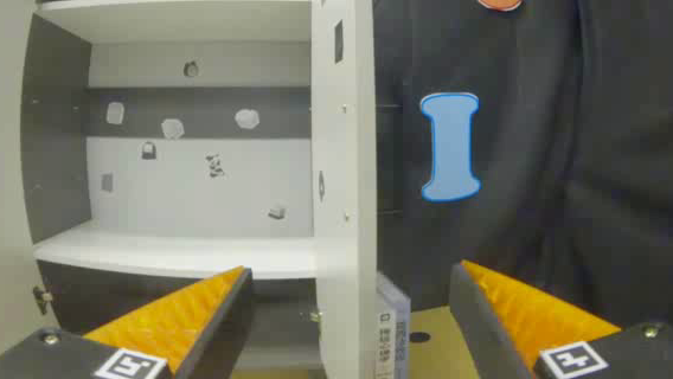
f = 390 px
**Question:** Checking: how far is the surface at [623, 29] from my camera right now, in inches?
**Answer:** Around 29.8 in

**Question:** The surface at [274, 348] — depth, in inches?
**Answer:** Around 28.8 in

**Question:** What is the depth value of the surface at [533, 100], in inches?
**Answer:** Around 37.4 in

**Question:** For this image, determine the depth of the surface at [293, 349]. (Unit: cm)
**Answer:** Around 72.9 cm

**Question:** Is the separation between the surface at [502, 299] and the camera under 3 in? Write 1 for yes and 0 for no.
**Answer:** 0

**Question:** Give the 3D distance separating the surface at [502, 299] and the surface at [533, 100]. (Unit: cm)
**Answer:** Around 101.2 cm

